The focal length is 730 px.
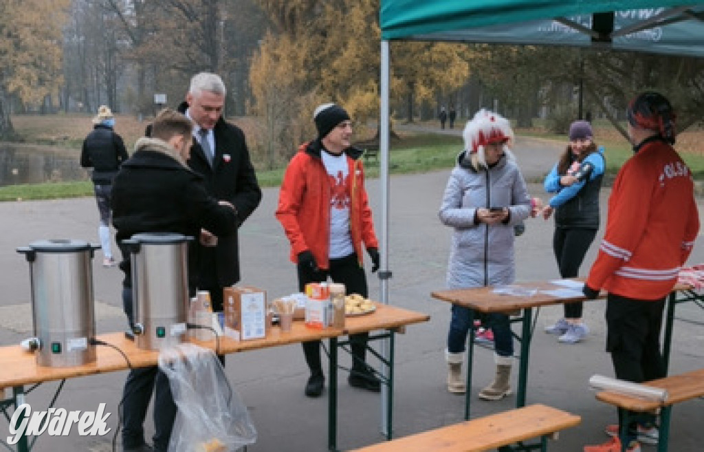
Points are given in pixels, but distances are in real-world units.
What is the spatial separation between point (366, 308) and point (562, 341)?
9.53 ft

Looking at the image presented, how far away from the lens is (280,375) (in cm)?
520

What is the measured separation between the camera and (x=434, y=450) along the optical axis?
2857mm

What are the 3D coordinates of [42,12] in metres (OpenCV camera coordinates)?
(-19.74, -13.58, 46.50)

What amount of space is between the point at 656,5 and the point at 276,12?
3165 centimetres

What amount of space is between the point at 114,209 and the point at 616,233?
93.6 inches

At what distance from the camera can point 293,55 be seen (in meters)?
32.0

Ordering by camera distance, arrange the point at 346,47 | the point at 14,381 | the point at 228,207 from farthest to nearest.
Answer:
the point at 346,47 → the point at 228,207 → the point at 14,381

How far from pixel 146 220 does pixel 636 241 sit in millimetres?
2295

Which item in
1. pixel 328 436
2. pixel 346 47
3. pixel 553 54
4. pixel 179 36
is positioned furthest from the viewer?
pixel 179 36

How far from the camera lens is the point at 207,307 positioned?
3.18 metres

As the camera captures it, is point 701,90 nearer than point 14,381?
No

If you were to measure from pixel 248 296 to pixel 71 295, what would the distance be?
29.0 inches

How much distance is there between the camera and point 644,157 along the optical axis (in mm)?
3510

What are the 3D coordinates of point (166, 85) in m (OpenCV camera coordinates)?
(-15.35, -11.58, 60.25)

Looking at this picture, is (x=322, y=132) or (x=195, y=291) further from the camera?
(x=322, y=132)

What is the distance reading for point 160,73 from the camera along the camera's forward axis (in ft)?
192

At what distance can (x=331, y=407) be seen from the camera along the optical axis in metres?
3.91

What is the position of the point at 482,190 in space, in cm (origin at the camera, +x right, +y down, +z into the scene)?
(81, -22, 456)

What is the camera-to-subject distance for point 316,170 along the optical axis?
179 inches

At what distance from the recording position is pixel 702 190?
1647 centimetres

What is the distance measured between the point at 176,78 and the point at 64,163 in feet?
97.8

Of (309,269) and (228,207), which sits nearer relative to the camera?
(228,207)
